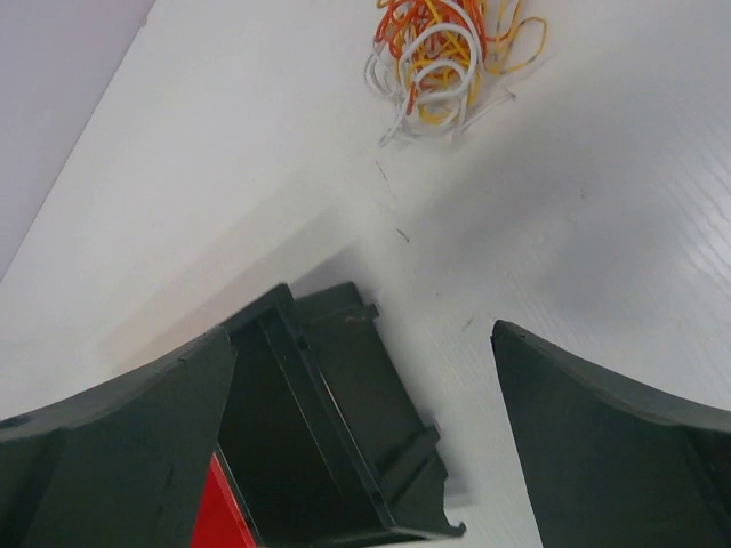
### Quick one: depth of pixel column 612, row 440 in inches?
about 3 inches

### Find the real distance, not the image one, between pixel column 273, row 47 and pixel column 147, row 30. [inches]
about 6 inches

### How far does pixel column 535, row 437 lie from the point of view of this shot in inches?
about 5 inches

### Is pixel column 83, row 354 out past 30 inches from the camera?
no

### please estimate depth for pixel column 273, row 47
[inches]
about 12 inches

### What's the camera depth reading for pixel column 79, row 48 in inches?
about 15 inches

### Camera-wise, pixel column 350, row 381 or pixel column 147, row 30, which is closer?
pixel column 350, row 381

